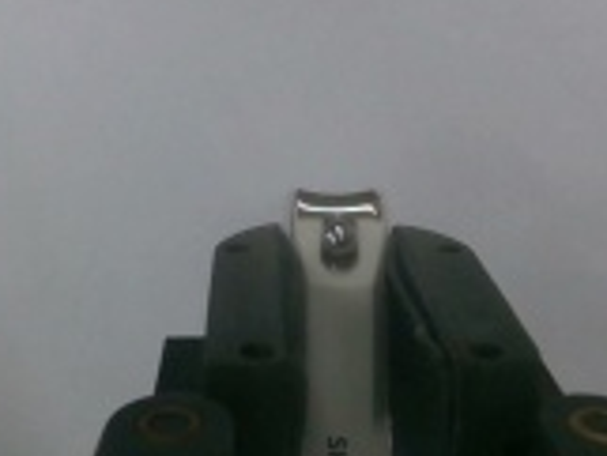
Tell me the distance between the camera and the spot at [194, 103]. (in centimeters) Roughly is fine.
Roughly 17 cm.
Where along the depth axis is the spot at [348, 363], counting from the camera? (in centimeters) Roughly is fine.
9 cm from the camera.
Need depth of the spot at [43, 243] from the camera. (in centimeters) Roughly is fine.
I'd say 16 cm.
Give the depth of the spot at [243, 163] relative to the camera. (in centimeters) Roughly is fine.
Estimated at 16 cm.
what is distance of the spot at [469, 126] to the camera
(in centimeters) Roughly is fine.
It's about 16 cm away.
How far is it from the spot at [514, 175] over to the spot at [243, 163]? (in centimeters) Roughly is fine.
The distance is about 5 cm.
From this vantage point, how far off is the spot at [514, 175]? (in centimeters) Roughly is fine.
It's about 15 cm away.
